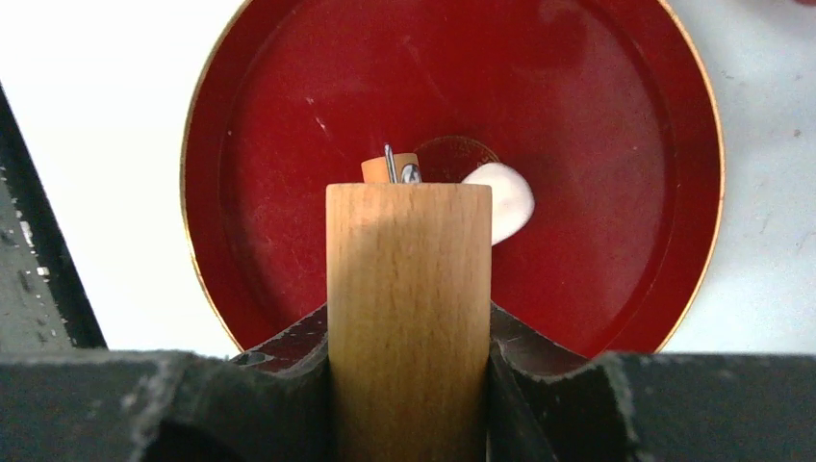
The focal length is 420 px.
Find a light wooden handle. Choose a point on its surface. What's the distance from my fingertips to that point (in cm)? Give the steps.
Where the fingertips would meet: at (409, 280), depth ≈ 14.9 cm
Light wooden handle: at (406, 230), depth ≈ 8.0 cm
Ahead = object depth − fingertip depth = 8.0 − 14.9 = -6.9 cm
Right of the fingertips ≈ 0.0 cm
Down from the fingertips ≈ -1.8 cm
Straight-line distance = √(ahead² + right² + down²) = √((-6.9)² + 0.0² + (-1.8)²) = 7.1 cm
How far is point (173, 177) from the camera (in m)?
0.25
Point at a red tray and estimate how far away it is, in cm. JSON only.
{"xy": [565, 81], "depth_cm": 24.6}
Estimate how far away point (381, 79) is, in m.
0.24
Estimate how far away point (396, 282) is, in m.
0.08
